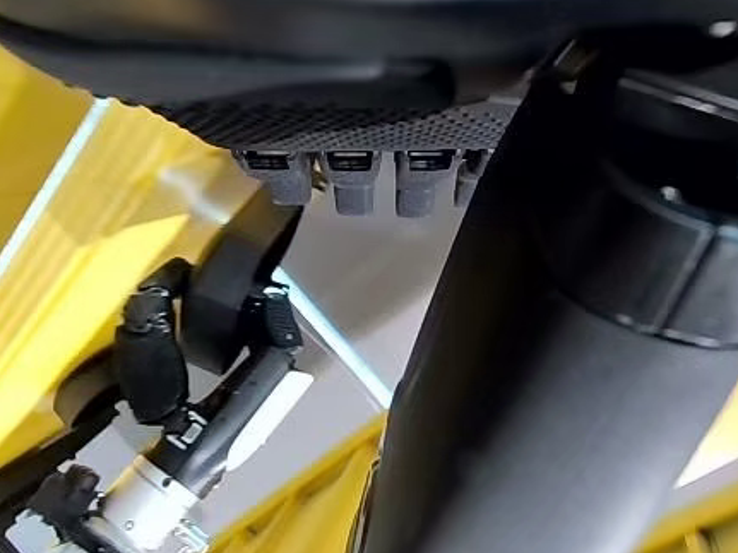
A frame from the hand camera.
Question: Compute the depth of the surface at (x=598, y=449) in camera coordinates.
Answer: Approximately 6.2 centimeters.

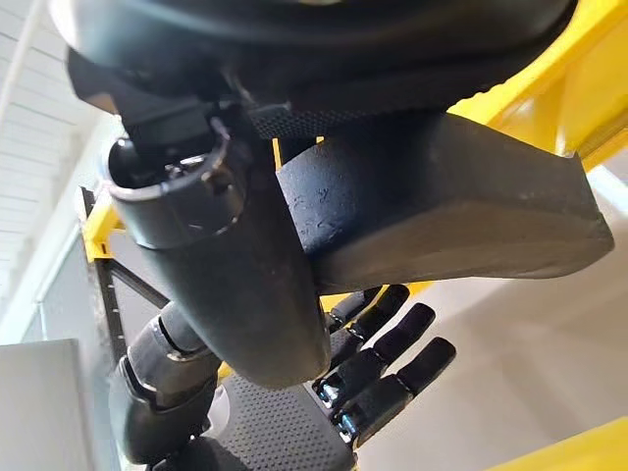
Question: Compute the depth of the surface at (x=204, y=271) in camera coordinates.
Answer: Approximately 6.5 centimeters.

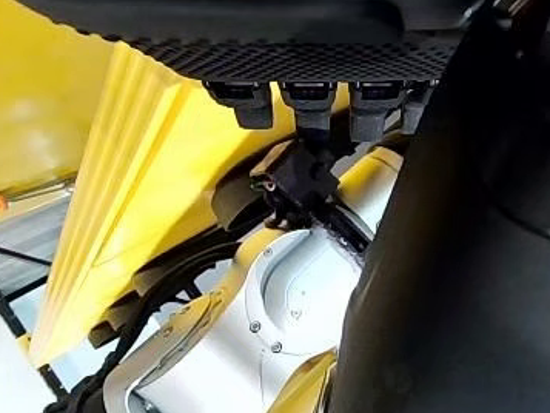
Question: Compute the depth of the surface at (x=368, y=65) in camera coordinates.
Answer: Approximately 8.2 centimeters.

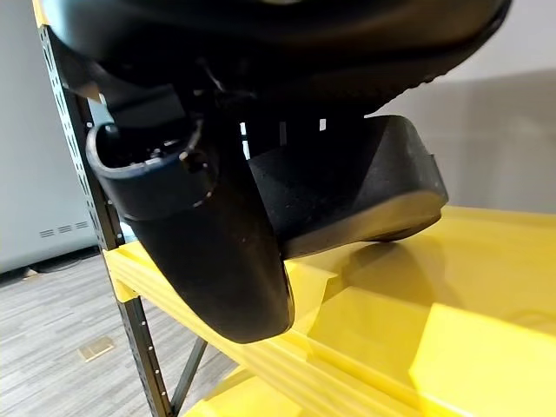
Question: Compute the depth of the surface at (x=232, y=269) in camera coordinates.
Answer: Approximately 7.0 centimeters.

